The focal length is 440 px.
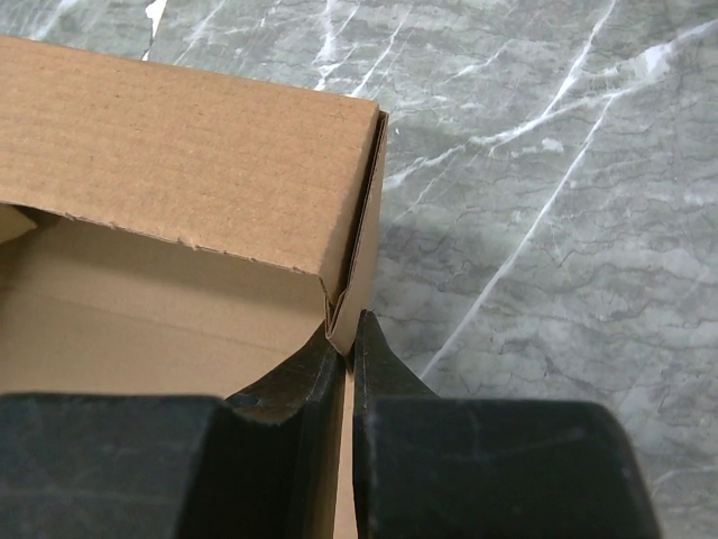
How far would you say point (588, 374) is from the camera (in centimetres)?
17.1

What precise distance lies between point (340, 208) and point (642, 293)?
5.62 inches

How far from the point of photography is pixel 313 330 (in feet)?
0.598

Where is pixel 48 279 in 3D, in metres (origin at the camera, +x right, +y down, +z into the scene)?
(-0.143, 0.005, 0.196)

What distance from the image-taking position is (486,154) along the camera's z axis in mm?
188

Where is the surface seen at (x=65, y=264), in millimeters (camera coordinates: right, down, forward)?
(-136, -1, 197)

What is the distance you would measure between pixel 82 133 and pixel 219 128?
30 millimetres

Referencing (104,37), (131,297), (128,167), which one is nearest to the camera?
(128,167)

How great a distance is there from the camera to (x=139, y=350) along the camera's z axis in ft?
0.612

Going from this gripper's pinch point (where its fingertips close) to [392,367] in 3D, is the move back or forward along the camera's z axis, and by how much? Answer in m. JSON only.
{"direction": "back", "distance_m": 0.055}

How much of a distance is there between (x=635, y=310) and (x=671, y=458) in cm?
5.6

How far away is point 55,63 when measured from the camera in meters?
0.103

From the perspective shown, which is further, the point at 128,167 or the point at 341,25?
the point at 341,25

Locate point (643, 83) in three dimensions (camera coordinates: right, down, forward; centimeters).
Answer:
(11.6, -7.7, 18.3)

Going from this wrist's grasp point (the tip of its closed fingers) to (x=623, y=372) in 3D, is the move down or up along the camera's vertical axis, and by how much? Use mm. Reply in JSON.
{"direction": "down", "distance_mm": 22}

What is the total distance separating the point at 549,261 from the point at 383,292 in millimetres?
69

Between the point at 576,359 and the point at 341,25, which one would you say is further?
the point at 341,25

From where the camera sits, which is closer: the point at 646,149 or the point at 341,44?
the point at 646,149

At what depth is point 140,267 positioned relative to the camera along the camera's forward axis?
0.637 ft

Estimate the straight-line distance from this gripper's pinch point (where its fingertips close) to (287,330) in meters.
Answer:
0.044

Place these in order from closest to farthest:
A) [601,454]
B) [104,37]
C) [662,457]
1. [601,454]
2. [662,457]
3. [104,37]

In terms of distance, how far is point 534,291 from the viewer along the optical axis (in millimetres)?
178

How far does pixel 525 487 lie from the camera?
30mm

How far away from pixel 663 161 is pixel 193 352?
20.9 cm

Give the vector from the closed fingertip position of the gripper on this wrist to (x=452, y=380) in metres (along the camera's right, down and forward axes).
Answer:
(0.040, 0.027, 0.028)

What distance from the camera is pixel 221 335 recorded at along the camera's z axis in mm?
185

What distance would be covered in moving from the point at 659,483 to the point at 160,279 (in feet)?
0.705
